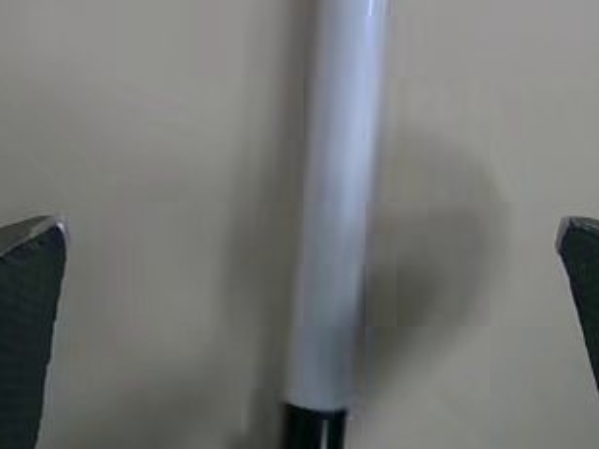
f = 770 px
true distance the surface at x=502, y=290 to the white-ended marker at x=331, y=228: 3cm
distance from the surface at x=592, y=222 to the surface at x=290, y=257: 4cm
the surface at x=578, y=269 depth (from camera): 10cm
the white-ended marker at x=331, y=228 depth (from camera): 11cm
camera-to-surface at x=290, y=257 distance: 12cm
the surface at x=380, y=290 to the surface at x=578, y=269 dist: 3cm
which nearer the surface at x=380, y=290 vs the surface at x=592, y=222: the surface at x=592, y=222
